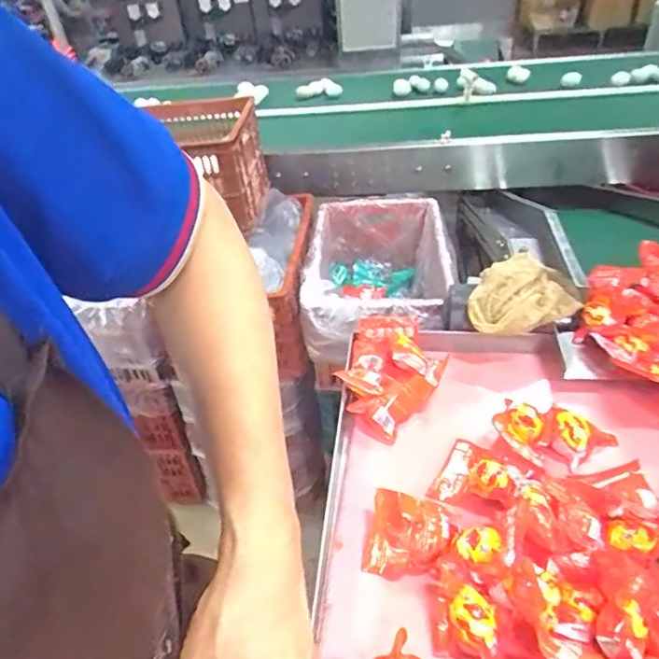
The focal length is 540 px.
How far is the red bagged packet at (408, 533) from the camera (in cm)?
63.5
